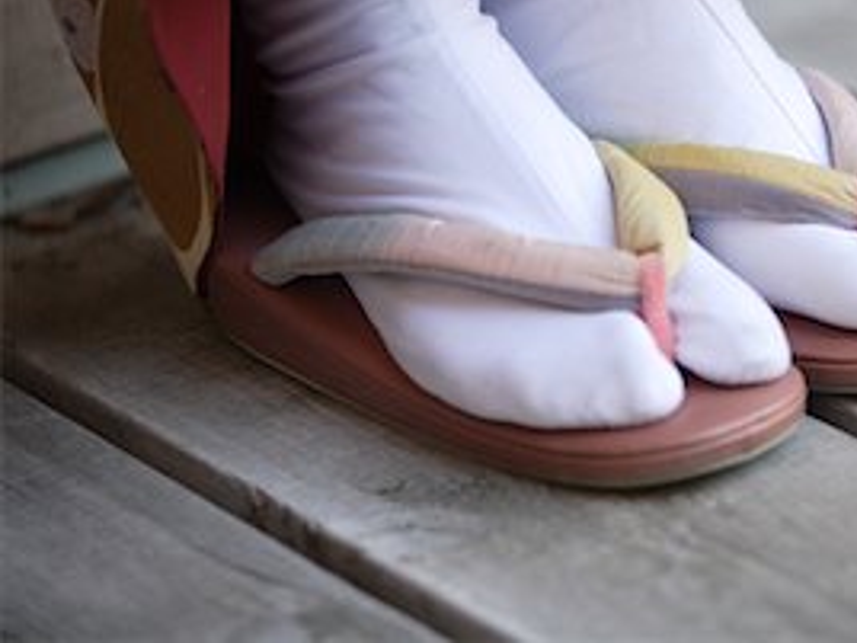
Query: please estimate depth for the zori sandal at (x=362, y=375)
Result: 1.24 metres
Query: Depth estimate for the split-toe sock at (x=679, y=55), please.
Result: 1.28 metres
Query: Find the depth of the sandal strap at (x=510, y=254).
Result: 1.20 metres
